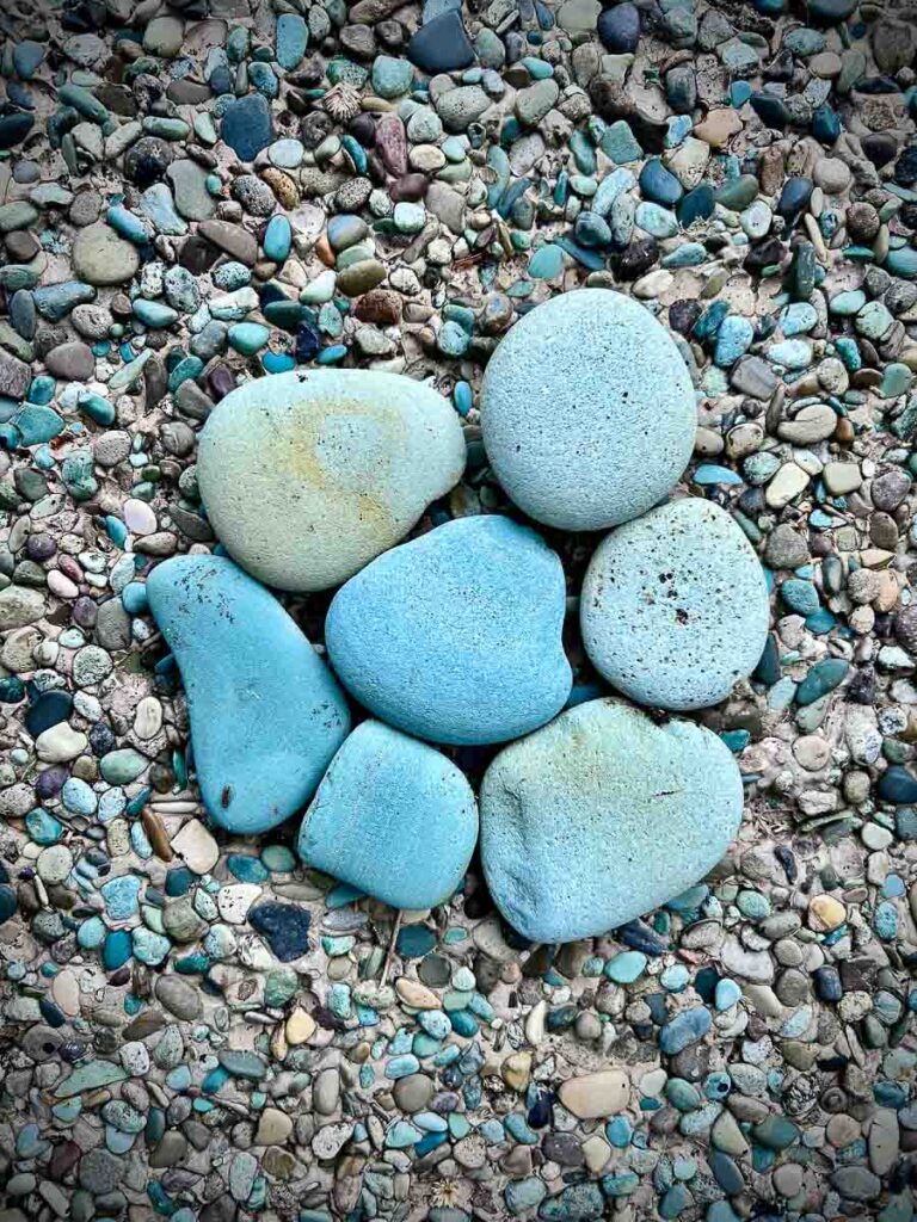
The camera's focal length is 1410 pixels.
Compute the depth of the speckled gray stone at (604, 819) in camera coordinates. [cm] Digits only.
54.2
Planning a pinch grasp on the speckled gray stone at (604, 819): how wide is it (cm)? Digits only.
8.1
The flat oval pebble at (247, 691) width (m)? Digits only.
0.054
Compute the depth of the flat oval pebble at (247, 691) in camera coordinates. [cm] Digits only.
53.8
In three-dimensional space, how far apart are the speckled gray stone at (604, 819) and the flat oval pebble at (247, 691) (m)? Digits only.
0.146
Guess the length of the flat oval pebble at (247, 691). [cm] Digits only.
10.5
